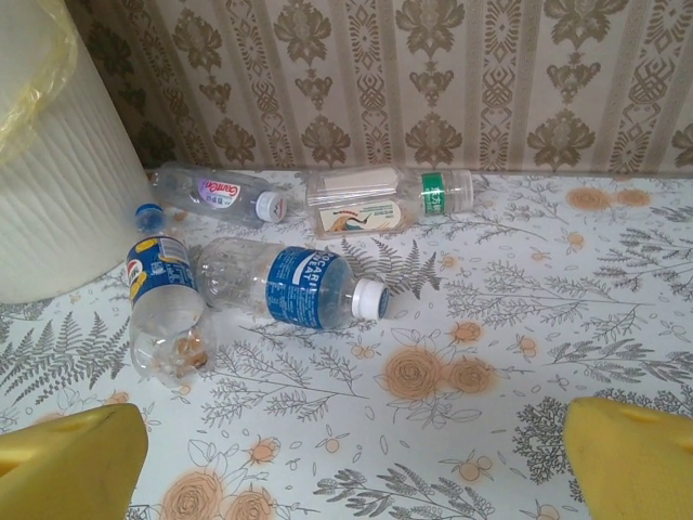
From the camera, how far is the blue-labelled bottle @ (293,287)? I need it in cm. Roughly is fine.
32 centimetres
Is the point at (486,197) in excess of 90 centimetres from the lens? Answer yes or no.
no
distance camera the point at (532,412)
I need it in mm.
280 millimetres
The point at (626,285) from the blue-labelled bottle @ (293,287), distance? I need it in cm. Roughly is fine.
27 centimetres
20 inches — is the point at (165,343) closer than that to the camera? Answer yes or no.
yes
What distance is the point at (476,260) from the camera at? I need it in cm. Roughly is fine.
39 centimetres
